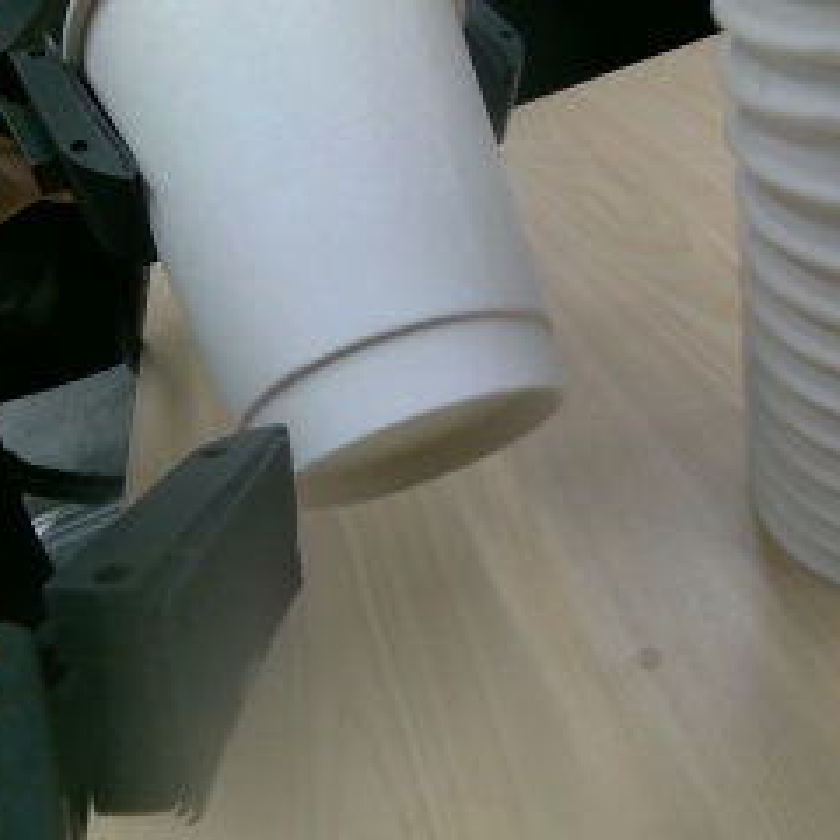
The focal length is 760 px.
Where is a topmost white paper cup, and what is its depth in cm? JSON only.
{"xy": [295, 110], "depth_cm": 12.1}
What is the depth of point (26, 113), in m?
0.142
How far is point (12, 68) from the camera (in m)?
0.142
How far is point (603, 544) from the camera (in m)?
0.224
